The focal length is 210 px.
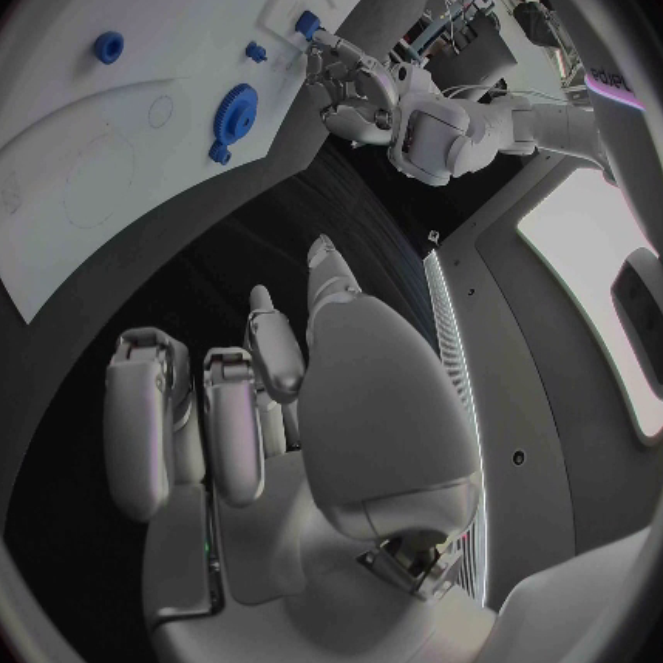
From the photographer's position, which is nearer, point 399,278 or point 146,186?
point 146,186

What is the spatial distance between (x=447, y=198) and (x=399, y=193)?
28.60 inches

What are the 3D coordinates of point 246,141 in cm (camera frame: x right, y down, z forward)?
(-11.8, -21.7, 23.3)

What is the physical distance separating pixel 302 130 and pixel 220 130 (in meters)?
0.349

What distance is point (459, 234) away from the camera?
2645 mm

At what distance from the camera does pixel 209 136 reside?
15.8cm

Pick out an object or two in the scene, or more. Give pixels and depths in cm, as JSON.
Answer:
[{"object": "gear", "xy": [237, 112], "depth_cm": 15.2}]

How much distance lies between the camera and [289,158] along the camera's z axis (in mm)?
480

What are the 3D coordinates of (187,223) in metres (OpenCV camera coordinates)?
(-0.211, -0.128, 0.247)

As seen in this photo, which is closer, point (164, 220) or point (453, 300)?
point (164, 220)

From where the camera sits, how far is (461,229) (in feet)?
8.690

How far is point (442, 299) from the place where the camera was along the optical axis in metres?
2.439

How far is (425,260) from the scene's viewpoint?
9.937ft

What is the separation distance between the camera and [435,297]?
8.405ft

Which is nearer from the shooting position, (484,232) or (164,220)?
(164,220)

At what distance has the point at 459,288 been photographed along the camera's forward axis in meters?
2.295

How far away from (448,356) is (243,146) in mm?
2302

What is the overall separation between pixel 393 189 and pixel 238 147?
2.753 m
